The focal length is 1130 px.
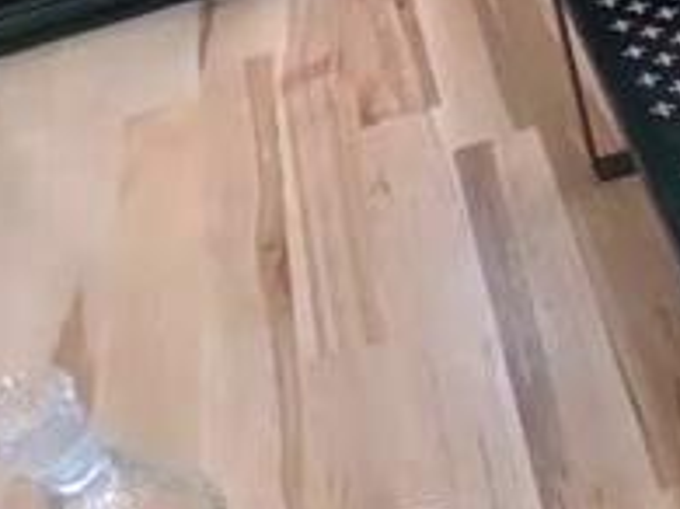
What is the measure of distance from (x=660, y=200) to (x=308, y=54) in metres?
0.400

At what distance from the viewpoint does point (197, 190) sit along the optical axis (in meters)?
0.629

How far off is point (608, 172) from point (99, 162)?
29.2 centimetres

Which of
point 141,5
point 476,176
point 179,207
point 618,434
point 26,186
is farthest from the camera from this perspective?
point 141,5

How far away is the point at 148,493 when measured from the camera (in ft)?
1.548

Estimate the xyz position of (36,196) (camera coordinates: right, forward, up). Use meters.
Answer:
(-0.157, 0.670, 0.029)

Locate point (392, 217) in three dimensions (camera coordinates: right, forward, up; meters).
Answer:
(0.027, 0.562, 0.017)

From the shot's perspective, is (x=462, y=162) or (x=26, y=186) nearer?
(x=462, y=162)

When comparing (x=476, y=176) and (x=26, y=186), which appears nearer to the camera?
(x=476, y=176)

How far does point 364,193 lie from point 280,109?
99 mm

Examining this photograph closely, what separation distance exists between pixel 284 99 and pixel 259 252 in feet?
0.403

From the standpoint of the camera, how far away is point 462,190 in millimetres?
559

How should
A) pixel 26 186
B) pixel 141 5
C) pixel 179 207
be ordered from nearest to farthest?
pixel 179 207 < pixel 26 186 < pixel 141 5

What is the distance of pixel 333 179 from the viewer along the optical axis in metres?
0.599

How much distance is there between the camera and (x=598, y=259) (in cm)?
49.6

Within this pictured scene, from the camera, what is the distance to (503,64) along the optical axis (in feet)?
2.033

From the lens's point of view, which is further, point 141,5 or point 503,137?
point 141,5

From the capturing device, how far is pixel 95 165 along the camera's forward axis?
0.674m

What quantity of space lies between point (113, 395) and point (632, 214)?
9.77 inches

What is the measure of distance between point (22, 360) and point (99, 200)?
0.110m

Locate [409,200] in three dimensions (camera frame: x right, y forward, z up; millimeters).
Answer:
(36, 565, 26)

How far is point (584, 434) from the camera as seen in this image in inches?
16.97

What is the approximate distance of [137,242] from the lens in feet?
2.014
